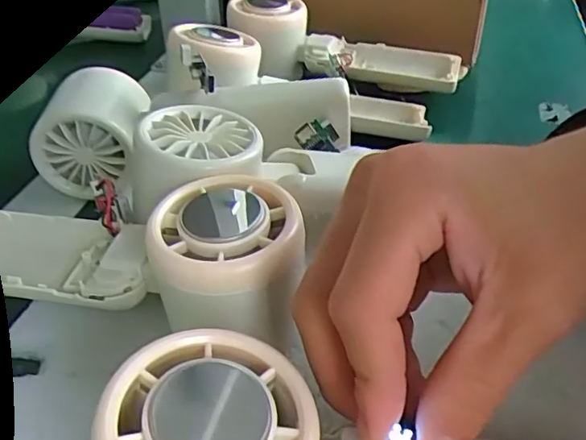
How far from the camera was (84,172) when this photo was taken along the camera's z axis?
1.014 feet

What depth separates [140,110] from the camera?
1.056 ft

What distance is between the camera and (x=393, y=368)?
14.8cm

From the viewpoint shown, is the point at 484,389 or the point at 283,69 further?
the point at 283,69

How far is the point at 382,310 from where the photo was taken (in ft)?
0.48

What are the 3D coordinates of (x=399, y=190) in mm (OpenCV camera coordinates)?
(28, -8, 151)

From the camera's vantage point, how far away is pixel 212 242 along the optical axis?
0.644ft

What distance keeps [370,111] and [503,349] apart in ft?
0.83

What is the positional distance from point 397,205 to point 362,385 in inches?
1.86

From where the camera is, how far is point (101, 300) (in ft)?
0.72

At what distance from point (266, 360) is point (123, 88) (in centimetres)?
20.7

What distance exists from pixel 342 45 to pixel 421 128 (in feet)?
0.36

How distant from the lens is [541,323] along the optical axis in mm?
152

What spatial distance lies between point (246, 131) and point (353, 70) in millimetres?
167

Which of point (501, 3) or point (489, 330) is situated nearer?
point (489, 330)

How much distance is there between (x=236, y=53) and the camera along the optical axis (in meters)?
0.34

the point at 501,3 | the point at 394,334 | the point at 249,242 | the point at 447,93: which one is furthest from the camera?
the point at 501,3

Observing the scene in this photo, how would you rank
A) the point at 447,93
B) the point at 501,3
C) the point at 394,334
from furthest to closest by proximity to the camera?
the point at 501,3
the point at 447,93
the point at 394,334

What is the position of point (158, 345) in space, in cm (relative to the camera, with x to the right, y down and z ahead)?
(-3.6, 3.4, 15.7)

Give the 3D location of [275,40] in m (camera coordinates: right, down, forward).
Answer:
(-0.012, -0.123, 0.400)

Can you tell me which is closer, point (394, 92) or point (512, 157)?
point (512, 157)

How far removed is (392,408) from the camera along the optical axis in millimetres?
149

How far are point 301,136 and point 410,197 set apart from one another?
0.14m
